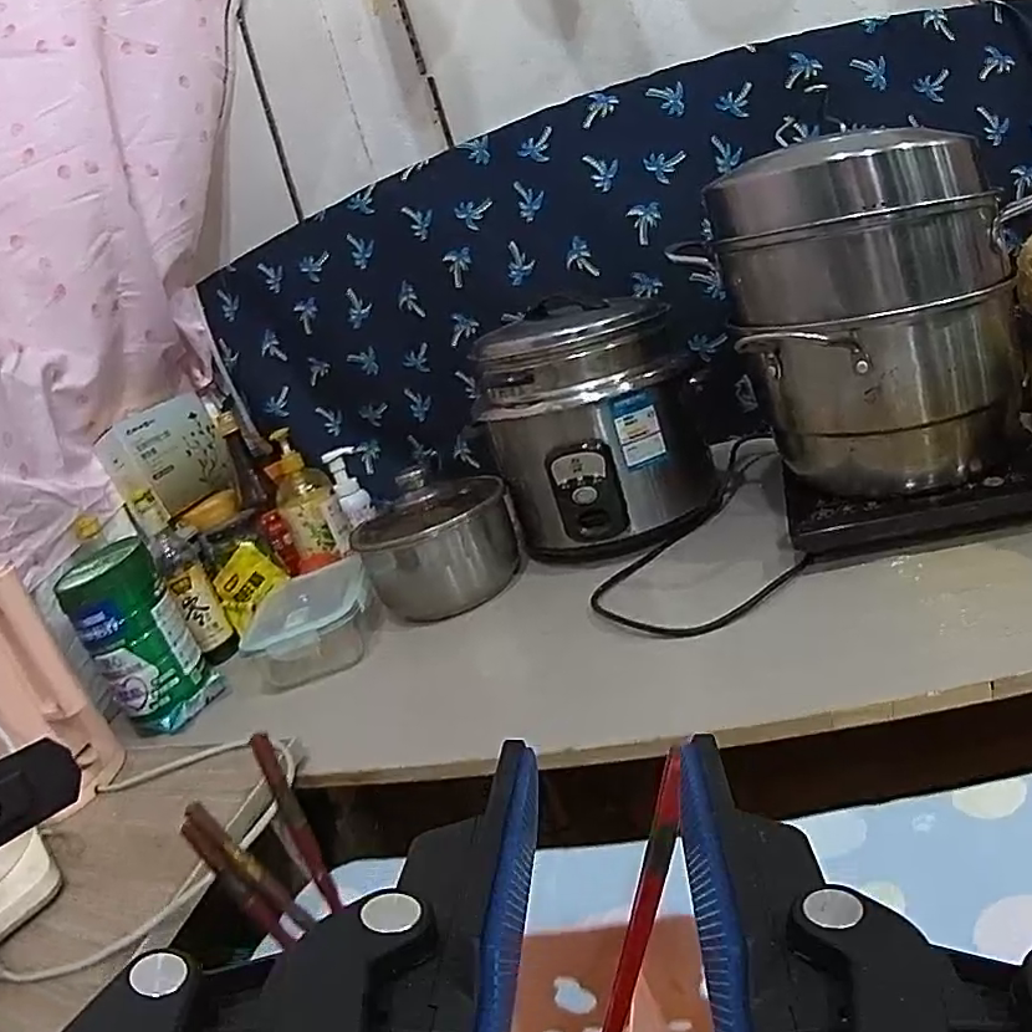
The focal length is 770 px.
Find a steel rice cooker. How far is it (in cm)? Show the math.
Location: (583, 388)
Edge pixels: (495, 463), (690, 385)
Size in the image = √((690 − 495)² + (463 − 385)²) = 210 px
Physical size ≈ 23.1 cm
Depth = focal length × physical size / size in the image = 770 × 23.1 / 210 = 84.7 cm
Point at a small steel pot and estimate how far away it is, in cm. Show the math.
Location: (438, 551)
Edge pixels: (370, 576), (505, 502)
Size in the image = √((505 − 370)² + (576 − 502)²) = 154 px
Physical size ≈ 17.4 cm
Depth = focal length × physical size / size in the image = 770 × 17.4 / 154 = 87.0 cm
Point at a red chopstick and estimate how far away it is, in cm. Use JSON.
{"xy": [652, 854], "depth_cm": 24.3}
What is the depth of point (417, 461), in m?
1.203
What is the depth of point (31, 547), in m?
0.766
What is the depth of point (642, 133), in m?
0.877
